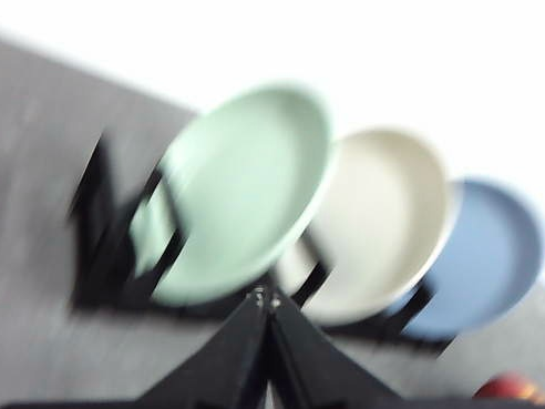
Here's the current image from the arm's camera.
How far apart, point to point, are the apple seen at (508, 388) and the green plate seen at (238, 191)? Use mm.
295 mm.
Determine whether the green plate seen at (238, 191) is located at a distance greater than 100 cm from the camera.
No.
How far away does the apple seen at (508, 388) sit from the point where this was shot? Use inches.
17.6 in.
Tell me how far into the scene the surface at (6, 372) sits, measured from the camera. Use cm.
28.7 cm.
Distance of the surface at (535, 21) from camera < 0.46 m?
No.
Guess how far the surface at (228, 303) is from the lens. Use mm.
413 mm.
